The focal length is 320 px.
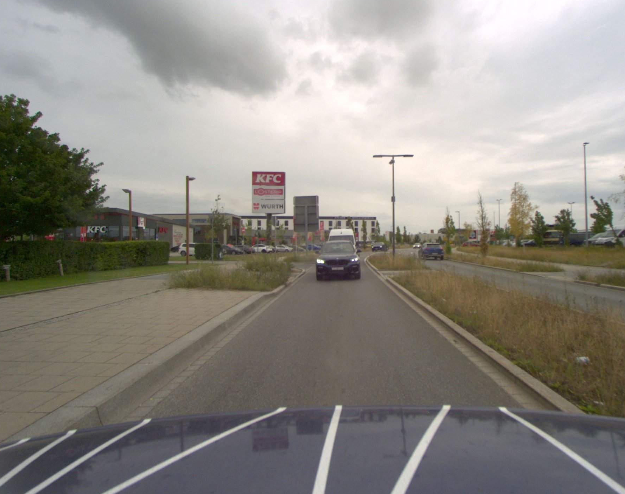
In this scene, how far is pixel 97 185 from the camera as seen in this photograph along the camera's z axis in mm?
13111

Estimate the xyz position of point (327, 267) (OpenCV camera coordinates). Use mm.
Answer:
(697, 826, 12775)

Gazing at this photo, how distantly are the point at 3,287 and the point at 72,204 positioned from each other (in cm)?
315

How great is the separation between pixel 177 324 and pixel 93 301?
369 cm

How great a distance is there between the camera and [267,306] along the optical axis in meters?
8.79

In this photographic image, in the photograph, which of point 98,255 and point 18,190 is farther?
point 98,255

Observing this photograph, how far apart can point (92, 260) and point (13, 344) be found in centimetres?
1192

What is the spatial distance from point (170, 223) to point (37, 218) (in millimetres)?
55585

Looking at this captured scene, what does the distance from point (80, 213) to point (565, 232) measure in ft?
134

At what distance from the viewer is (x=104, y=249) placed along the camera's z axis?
53.4 ft

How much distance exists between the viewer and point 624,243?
89.0ft

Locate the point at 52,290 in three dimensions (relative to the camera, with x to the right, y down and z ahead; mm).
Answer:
(-7425, 1262, 9954)

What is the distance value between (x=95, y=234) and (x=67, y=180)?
169 ft

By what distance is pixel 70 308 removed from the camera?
7800 mm

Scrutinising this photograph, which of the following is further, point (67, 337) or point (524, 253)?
point (524, 253)

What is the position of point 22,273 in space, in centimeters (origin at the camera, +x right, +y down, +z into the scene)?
(-989, 91, 1198)

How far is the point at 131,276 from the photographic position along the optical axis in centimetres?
1393

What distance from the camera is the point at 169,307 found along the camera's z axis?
7.82 m

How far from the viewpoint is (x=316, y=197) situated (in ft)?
103

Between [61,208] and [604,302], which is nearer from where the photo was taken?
[604,302]

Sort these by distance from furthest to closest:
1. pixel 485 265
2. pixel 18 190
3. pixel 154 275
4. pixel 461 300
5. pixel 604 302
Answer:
pixel 485 265 → pixel 154 275 → pixel 18 190 → pixel 604 302 → pixel 461 300

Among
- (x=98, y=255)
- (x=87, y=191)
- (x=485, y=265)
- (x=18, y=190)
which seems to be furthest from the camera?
(x=485, y=265)

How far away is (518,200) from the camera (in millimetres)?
29999
